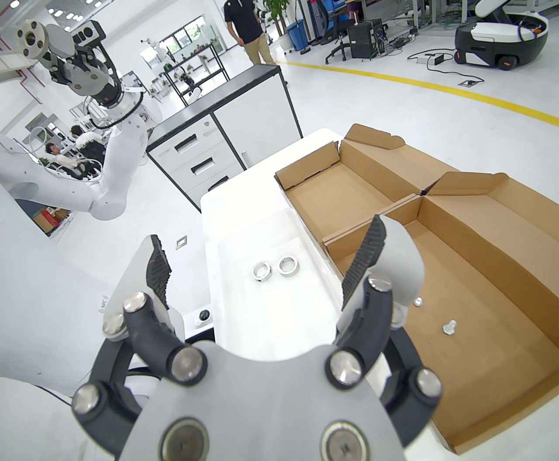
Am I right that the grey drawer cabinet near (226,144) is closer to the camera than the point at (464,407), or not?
no

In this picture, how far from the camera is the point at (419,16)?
roughly 9.3 ft

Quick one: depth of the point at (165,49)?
roughly 14.9 ft

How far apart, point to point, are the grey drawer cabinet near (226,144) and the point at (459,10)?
roughly 14.0 ft

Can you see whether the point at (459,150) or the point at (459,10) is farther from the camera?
the point at (459,10)

